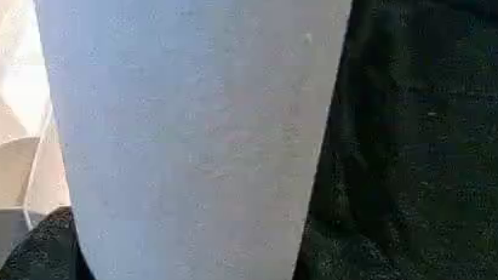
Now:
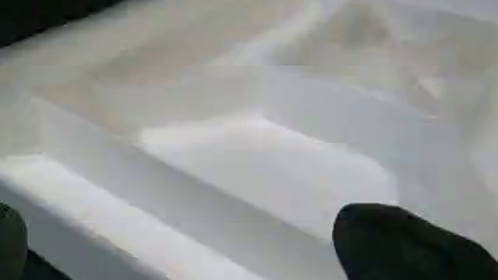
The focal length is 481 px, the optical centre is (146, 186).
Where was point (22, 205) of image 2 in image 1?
out of view
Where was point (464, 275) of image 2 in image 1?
on the gripper
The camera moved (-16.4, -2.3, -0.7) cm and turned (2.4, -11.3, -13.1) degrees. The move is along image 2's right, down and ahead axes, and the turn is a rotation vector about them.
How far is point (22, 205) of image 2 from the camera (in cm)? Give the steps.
Same point in image 1: out of view, so can't triangulate
Depth by eye ≈ 20.1 cm
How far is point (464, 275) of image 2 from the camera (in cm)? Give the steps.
Same point in image 1: it moves with the camera, so can't triangulate
Depth by eye ≈ 7.1 cm
